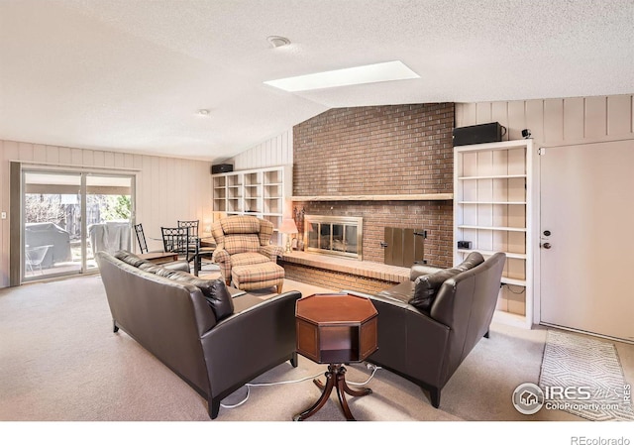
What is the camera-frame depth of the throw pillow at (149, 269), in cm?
248.4
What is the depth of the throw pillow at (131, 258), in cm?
281.5
